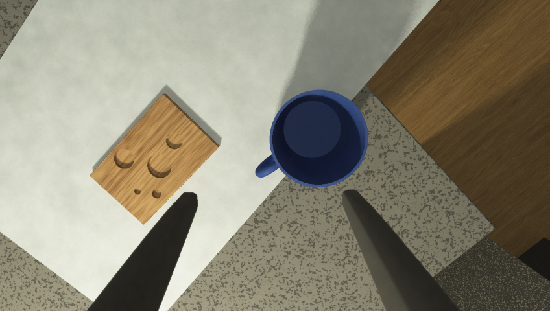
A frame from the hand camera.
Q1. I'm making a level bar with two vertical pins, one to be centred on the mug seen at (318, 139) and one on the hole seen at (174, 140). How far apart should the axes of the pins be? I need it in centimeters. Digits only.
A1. 17.7

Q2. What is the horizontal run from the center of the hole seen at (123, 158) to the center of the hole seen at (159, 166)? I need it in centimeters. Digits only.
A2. 4.7

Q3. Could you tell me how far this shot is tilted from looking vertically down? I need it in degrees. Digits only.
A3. 10

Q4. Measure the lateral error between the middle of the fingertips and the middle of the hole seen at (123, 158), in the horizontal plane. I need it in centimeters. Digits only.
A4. 21.2

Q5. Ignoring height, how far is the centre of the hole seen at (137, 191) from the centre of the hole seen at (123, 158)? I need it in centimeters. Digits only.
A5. 4.6

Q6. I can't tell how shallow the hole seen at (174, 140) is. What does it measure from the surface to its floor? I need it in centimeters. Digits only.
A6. 0.5

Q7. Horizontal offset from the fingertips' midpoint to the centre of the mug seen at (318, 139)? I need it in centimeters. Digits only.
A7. 3.6

